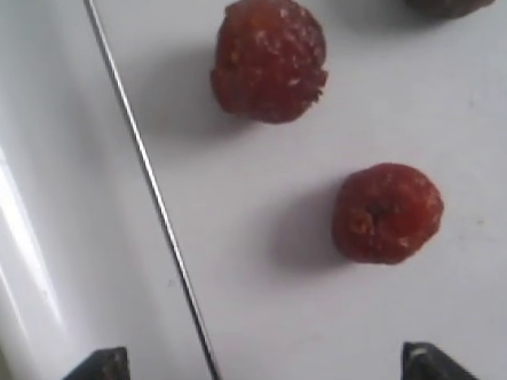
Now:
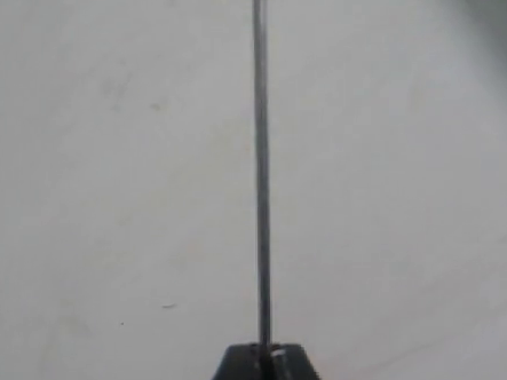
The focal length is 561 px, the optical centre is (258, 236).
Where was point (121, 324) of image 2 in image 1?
out of view
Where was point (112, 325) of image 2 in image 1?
out of view
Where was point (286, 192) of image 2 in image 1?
out of view
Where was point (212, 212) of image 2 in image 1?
out of view
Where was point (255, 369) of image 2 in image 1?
on the gripper
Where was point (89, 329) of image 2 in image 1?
out of view
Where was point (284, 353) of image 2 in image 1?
on the gripper
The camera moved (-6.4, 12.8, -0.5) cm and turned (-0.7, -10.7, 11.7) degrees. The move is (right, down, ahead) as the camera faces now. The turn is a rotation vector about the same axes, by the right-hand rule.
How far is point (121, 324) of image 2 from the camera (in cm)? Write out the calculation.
In image 1: out of view, so can't triangulate
Depth: about 18.9 cm
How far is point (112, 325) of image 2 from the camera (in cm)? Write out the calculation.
In image 1: out of view, so can't triangulate
Depth: about 18.9 cm
